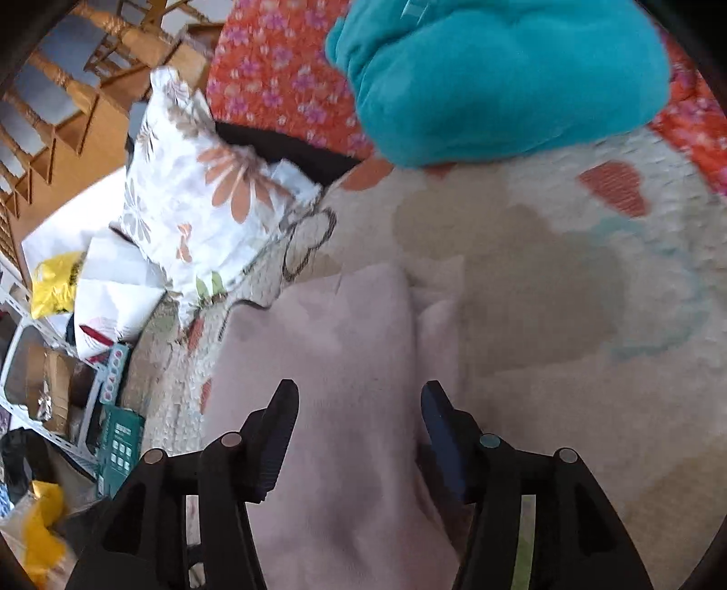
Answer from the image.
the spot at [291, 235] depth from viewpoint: 38 centimetres
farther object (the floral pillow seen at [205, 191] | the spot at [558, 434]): the floral pillow seen at [205, 191]
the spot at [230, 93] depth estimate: 29 centimetres
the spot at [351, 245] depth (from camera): 28 centimetres
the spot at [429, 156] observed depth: 22 centimetres
